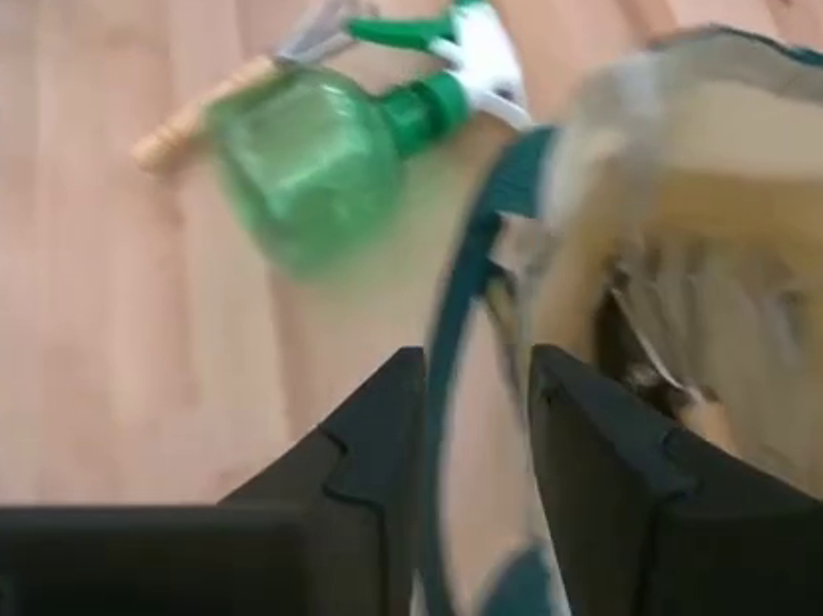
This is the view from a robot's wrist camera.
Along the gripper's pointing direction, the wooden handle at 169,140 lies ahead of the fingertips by 25 cm.
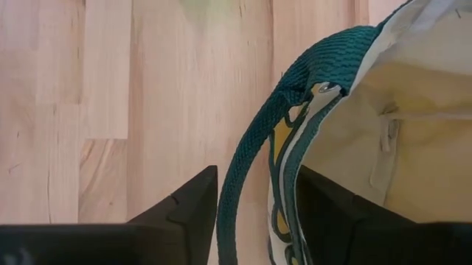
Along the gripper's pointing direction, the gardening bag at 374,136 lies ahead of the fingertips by 10 cm.
